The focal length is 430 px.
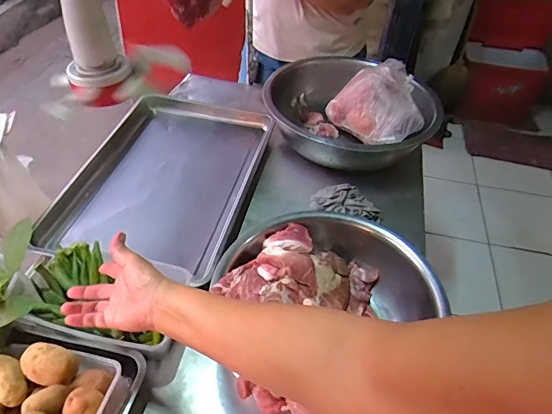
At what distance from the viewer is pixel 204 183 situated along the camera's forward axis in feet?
3.349

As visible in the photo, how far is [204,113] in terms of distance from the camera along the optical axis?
3.908 feet

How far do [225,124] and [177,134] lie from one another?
0.439 ft

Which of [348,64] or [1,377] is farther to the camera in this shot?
[348,64]

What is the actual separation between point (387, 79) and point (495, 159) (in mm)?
1404

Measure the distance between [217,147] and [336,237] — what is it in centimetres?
43.3

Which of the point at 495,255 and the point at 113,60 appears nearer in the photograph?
the point at 113,60

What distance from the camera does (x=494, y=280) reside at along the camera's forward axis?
5.878ft

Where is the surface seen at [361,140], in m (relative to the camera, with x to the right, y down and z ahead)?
(0.227, -0.175, 1.132)

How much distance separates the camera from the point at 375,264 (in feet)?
2.836

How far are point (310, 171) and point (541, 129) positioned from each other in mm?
1912

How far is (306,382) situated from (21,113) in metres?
2.037

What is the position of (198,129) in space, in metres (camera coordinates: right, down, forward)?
(-0.210, -0.212, 1.168)

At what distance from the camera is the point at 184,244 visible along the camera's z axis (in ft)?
2.931

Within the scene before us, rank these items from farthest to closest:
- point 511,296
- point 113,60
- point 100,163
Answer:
1. point 511,296
2. point 100,163
3. point 113,60

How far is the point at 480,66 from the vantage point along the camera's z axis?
7.321 feet

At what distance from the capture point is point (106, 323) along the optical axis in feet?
1.731

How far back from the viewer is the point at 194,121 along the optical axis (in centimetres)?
119.1

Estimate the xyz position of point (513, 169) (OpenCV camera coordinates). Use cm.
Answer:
(119.0, -18.9, 214.7)

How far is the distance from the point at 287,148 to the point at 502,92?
1.703 m

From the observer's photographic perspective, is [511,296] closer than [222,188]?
No

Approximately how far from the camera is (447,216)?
1857 mm

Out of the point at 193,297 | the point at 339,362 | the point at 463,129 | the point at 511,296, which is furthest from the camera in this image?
the point at 463,129
